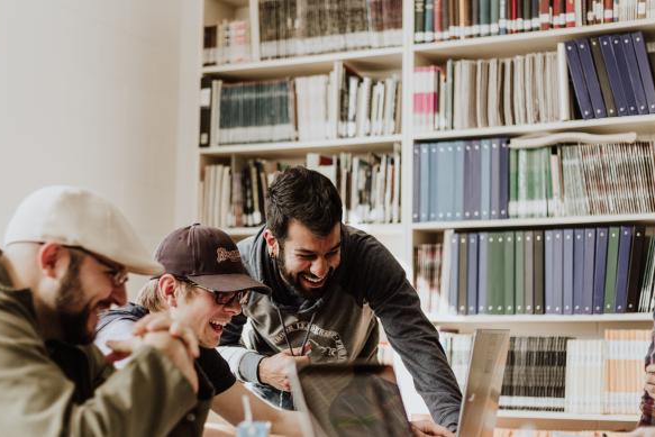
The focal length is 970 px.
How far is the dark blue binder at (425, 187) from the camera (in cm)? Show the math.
Edges: (425, 143), (424, 221)
Physical size ≈ 32.9 cm
Size in pixels = √((425 - 424)² + (221 - 143)²) = 78 px
Depth = focal length × physical size / size in pixels = 970 × 32.9 / 78 = 409.1 cm
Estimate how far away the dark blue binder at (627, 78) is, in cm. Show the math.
Edges: (620, 34), (638, 114)
Physical size ≈ 32.0 cm
Size in pixels = √((638 - 620)² + (114 - 34)²) = 82 px
Depth = focal length × physical size / size in pixels = 970 × 32.0 / 82 = 378.5 cm
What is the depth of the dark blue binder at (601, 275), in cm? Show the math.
Edges: (602, 227), (597, 313)
Physical size ≈ 33.9 cm
Size in pixels = √((602 - 597)² + (313 - 227)²) = 86 px
Depth = focal length × physical size / size in pixels = 970 × 33.9 / 86 = 382.4 cm
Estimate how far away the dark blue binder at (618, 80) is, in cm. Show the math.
Edges: (607, 34), (628, 115)
Physical size ≈ 32.7 cm
Size in pixels = √((628 - 607)² + (115 - 34)²) = 84 px
Depth = focal length × physical size / size in pixels = 970 × 32.7 / 84 = 377.6 cm
